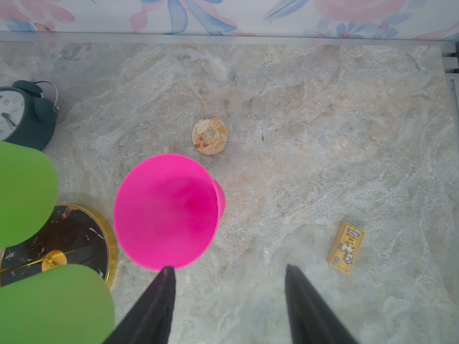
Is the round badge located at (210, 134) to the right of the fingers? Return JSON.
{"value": false}

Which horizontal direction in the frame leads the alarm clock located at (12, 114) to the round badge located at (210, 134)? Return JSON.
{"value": "right"}

